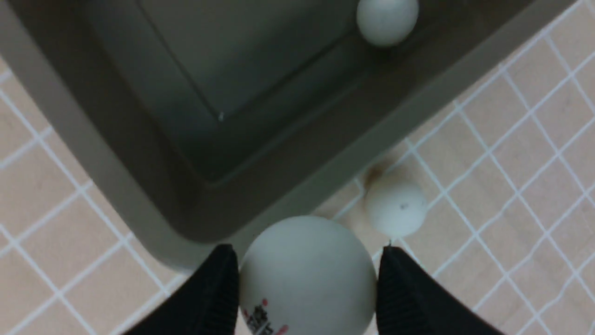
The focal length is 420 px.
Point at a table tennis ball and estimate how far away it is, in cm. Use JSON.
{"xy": [385, 16], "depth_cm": 26.8}
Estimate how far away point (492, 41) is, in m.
0.22
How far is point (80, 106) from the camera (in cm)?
18.1
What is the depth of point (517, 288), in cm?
32.0
